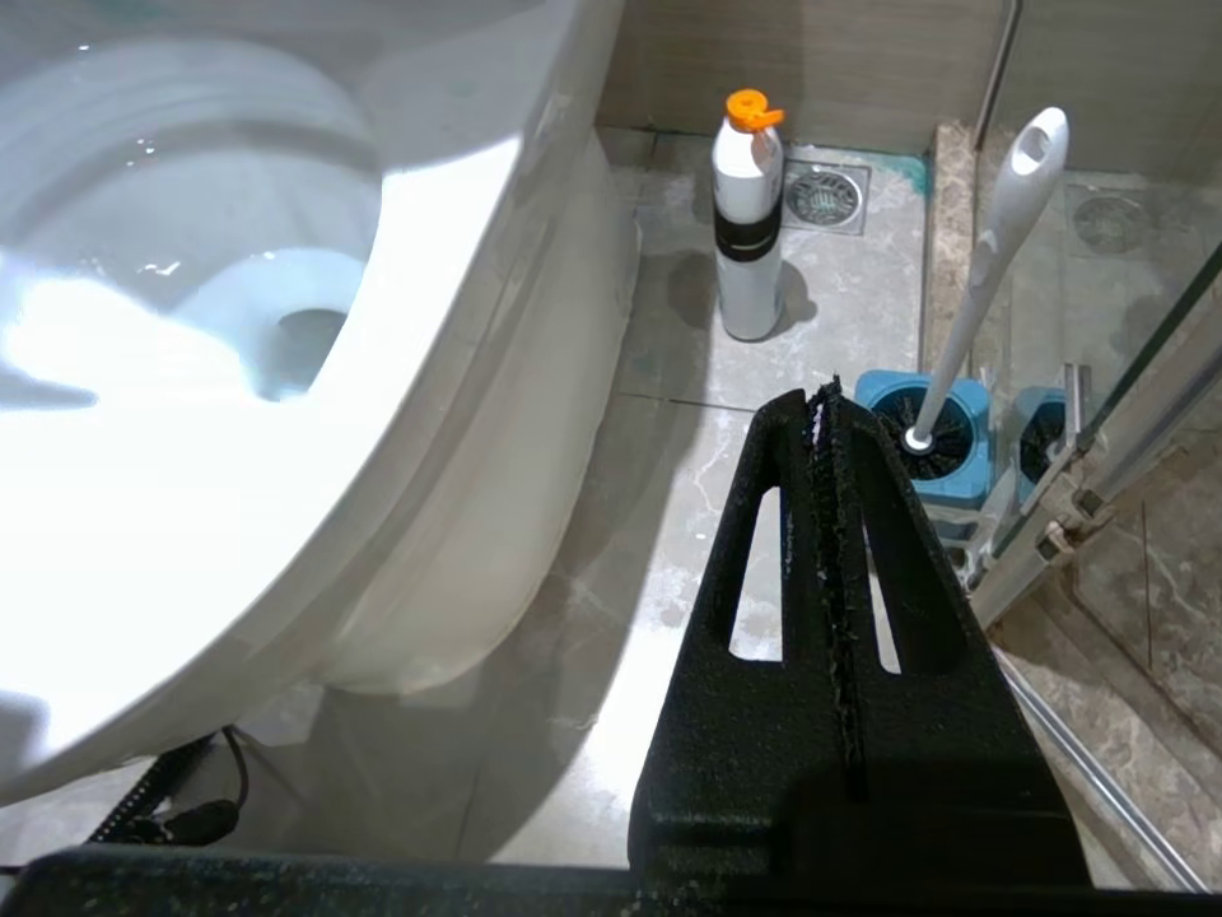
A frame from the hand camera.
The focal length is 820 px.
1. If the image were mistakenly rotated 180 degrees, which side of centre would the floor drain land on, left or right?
Left
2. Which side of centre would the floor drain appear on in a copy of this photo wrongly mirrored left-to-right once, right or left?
Left
